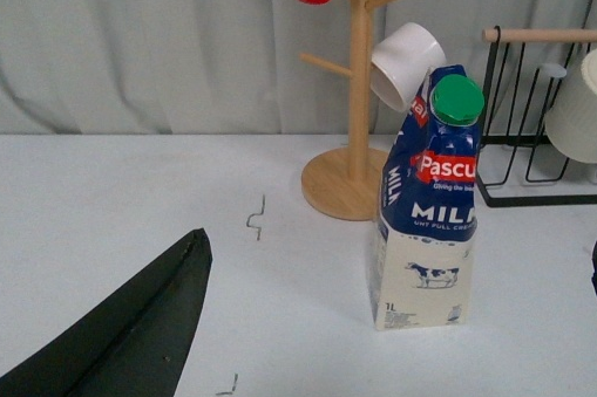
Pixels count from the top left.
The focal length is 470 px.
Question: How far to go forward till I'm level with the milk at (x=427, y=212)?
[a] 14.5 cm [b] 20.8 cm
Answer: [a]

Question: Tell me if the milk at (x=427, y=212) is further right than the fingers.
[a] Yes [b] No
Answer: [a]

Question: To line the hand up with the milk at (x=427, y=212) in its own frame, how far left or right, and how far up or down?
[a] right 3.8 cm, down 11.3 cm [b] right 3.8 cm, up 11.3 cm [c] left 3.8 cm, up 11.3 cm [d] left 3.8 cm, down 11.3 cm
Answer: [a]

